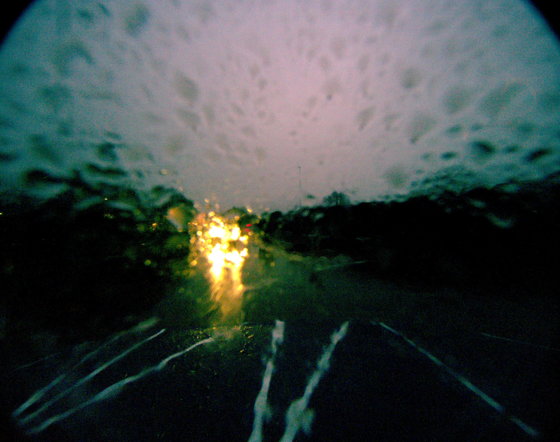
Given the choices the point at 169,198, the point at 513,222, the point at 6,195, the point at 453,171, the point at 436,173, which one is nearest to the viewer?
the point at 513,222

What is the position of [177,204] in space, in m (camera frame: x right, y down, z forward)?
(-15.50, -2.81, 29.30)

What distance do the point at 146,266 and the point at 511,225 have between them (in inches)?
720

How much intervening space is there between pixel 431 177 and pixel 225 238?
129 ft

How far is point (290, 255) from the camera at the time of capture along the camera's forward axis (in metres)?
9.02

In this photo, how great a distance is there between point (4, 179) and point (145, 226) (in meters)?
8.90

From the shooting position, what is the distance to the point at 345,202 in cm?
7403

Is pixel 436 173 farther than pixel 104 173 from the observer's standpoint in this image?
Yes

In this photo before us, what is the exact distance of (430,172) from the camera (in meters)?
37.8

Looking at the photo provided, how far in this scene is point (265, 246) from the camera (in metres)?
12.8

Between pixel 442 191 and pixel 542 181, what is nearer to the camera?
pixel 542 181

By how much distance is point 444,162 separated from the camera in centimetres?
3454

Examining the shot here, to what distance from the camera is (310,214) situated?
981 inches

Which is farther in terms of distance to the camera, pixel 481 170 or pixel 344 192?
pixel 344 192

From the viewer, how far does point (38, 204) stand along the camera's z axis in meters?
14.0

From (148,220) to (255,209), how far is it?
32943 mm

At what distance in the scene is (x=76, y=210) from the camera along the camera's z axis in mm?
14758

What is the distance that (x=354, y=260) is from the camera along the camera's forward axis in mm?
8376

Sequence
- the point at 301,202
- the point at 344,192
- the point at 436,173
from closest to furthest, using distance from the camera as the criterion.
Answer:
1. the point at 301,202
2. the point at 436,173
3. the point at 344,192

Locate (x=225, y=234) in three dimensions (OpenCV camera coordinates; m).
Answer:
(-3.84, 0.79, 13.67)

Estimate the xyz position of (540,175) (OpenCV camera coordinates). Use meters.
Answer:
(30.45, -5.59, 23.12)

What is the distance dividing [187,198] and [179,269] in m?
27.4

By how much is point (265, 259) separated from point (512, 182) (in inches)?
2399
